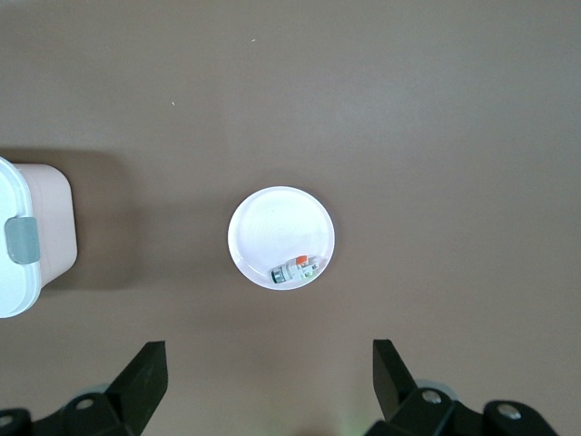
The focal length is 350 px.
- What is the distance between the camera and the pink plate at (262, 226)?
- 61.9 centimeters or so.
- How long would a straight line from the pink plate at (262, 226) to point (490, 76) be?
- 44.9 centimeters or so.
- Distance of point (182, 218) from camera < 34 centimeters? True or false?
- False
